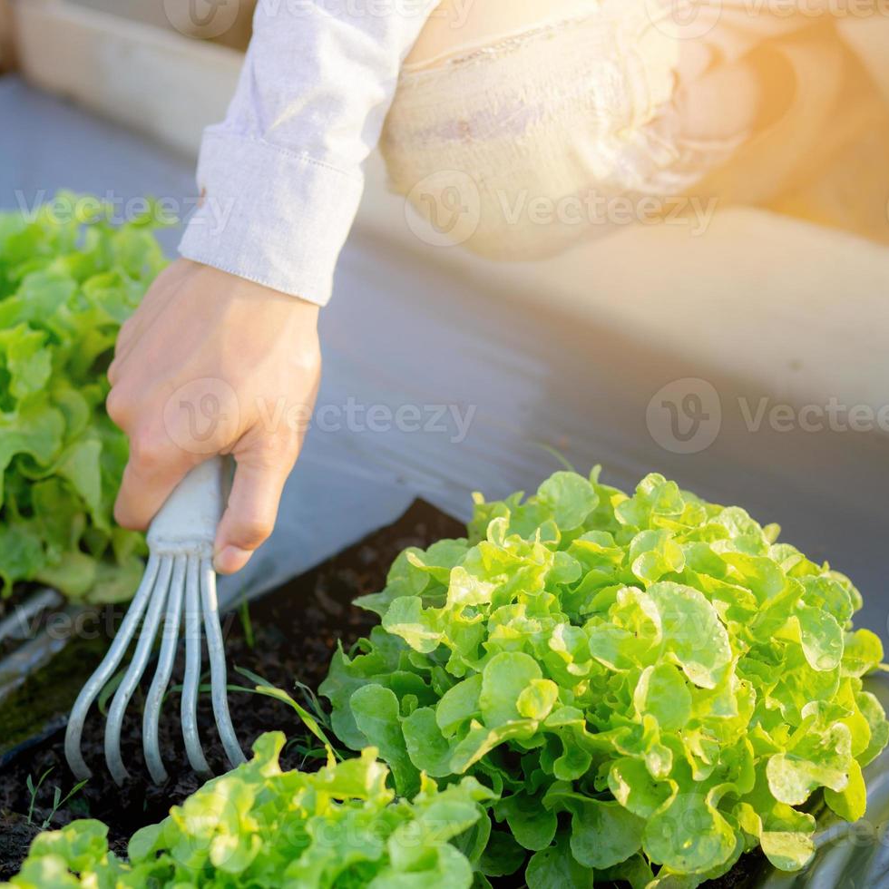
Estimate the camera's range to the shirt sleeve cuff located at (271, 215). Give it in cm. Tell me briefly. That's 84.2cm.
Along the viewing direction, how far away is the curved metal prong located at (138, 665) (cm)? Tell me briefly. Around 83.0cm.
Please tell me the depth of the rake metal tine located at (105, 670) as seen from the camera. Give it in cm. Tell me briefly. It's 83.8cm away.
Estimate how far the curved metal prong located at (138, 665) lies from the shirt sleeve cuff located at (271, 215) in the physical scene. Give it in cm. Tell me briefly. ~23.1cm
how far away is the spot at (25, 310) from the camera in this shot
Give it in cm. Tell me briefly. Around 96.2cm.
